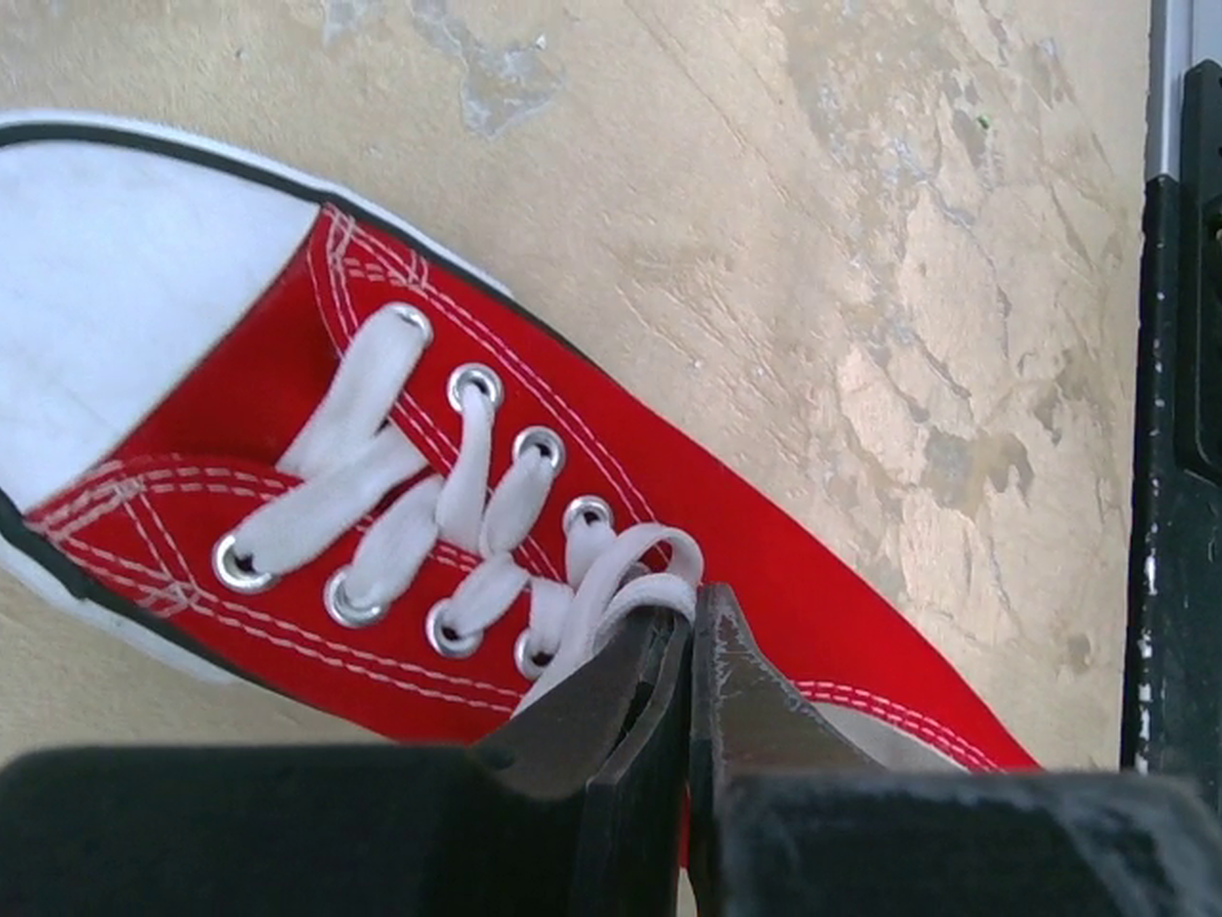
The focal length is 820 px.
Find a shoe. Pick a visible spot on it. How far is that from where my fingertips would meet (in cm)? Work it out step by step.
Where the fingertips would meet: at (692, 605), depth ≈ 14.8 cm
Shoe: at (287, 457), depth ≈ 12.9 cm
Ahead = object depth - fingertip depth = 12.9 - 14.8 = -1.9 cm
Right of the fingertips ≈ -6.3 cm
Down from the fingertips ≈ -2.6 cm
Total distance = sqrt(ahead^2 + right^2 + down^2) = sqrt((-1.9)^2 + (-6.3)^2 + (-2.6)^2) = 7.1 cm
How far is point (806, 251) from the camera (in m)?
0.246
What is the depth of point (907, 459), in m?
0.248
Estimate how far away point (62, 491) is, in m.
0.113
